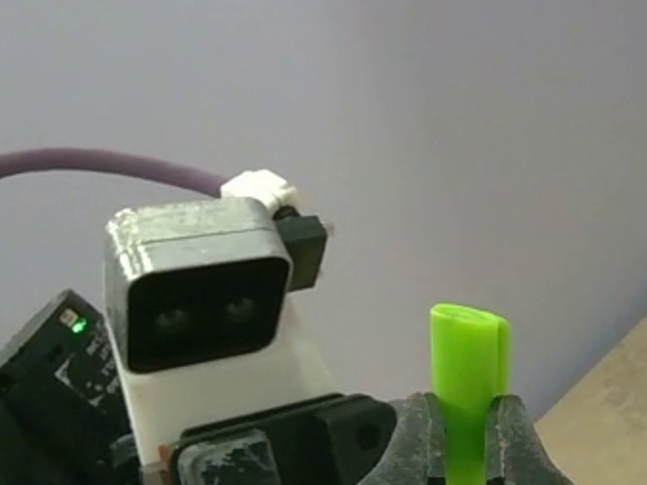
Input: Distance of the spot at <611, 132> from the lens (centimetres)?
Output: 81.0 centimetres from the camera.
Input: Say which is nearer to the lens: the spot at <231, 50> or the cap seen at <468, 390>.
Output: That's the cap seen at <468, 390>.
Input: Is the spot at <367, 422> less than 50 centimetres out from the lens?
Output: yes
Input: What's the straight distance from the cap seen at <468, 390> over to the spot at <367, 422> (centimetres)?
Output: That's roughly 9.7 centimetres.
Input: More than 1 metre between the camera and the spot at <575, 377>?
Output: no
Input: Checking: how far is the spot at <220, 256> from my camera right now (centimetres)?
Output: Roughly 20.9 centimetres.
